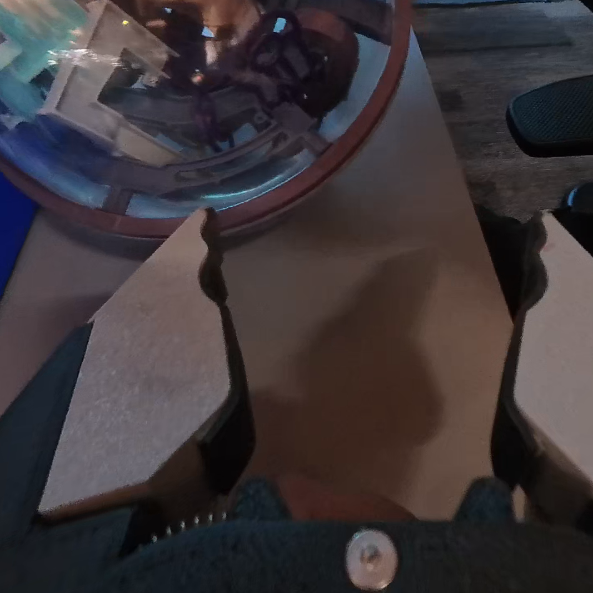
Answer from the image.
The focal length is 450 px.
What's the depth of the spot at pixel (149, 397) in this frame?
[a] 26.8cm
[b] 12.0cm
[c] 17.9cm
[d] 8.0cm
[d]
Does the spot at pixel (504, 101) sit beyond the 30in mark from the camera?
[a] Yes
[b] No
[a]
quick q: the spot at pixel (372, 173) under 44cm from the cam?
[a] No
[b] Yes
[b]
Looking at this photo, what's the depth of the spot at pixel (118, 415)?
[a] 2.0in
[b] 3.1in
[b]
